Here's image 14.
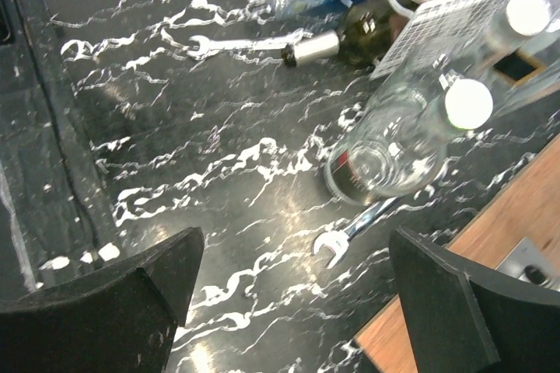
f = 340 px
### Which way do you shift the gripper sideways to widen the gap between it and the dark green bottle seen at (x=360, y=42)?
Left.

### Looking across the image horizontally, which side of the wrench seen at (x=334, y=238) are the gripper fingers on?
Left.

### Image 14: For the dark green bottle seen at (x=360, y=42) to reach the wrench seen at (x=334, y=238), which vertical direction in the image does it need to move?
Down.

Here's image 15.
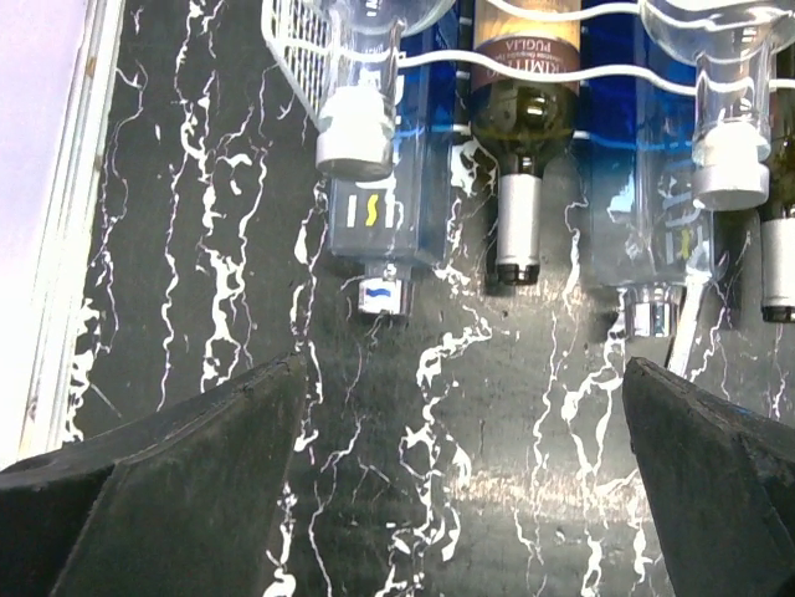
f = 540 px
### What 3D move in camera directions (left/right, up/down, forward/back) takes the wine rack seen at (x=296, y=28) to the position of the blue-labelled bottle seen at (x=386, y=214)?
Right: 39 millimetres, then down: 86 millimetres, then forward: 47 millimetres.

